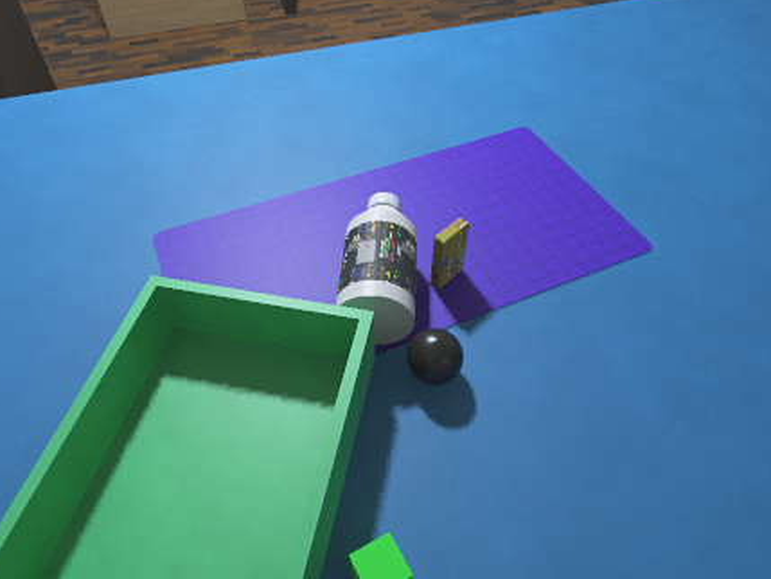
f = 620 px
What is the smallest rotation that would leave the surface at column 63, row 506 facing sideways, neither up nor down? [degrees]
about 0°
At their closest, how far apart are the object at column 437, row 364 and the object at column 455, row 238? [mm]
about 62 mm
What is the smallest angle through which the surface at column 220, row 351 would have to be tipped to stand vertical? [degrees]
about 90°
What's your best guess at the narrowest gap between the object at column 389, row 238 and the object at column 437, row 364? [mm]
about 7 mm
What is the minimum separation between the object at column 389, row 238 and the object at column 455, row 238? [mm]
about 13 mm
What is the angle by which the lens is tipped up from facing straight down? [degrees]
about 40°
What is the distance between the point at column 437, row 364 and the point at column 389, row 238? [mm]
about 110 mm
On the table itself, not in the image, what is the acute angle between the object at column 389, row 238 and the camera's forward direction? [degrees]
about 3°
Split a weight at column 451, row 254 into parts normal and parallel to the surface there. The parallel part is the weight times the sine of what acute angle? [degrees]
about 90°
